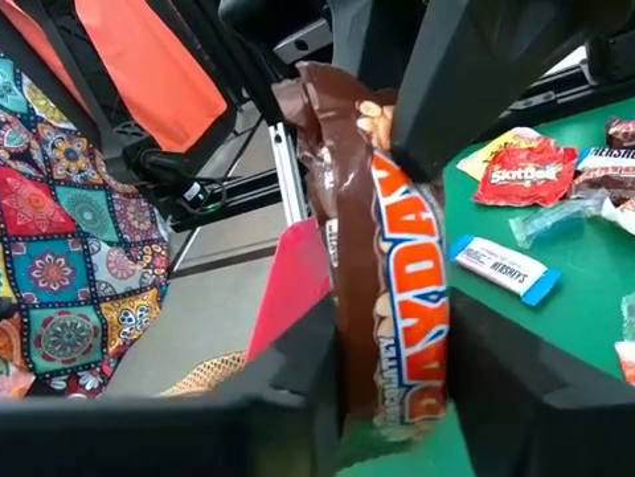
range to the spot at pixel column 360, row 35 - 0.11 m.
the spot at pixel column 58, row 353 camera distance - 1.92 m.
which farther the spot at pixel column 195, row 89 vs the spot at pixel column 11, row 286 - The spot at pixel column 195, row 89.
the spot at pixel column 589, row 187 depth value - 0.34 m.
